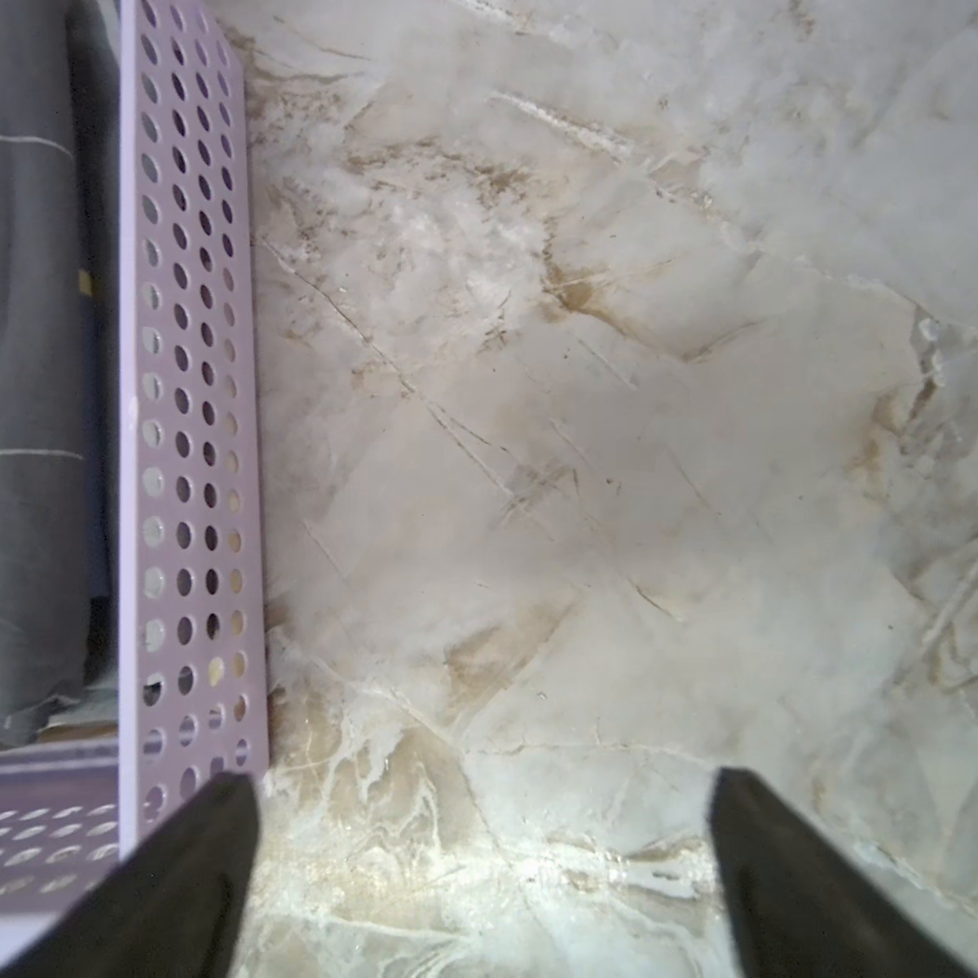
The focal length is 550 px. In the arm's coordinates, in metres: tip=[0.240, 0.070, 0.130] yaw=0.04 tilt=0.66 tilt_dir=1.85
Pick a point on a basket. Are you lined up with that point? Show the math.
Basket: at (190, 381)
Going straight down, the gripper lands at: (545, 688)
Gap right in the image ≈ -0.118 m
Gap up in the image ≈ 0.100 m
Image right, in the arm's axes = (cos(yaw), sin(yaw)) = (cos(0.04), sin(0.04)) = (0.999, 0.040)
Image up, in the arm's axes = (-sin(yaw), cos(yaw)) = (-0.040, 0.999)
Move = gap right × image right + gap up × image up = -0.118 × (0.999, 0.040) + 0.100 × (-0.040, 0.999) = (-0.122, 0.095) m
Target = tip + move = (0.240, 0.070) + (-0.122, 0.095) = (0.118, 0.165) m
Length of the move = √((-0.122)² + 0.095²) = 0.155 m
Lined up (within 0.02 m)? 0.155 ≥ 0.02, so no
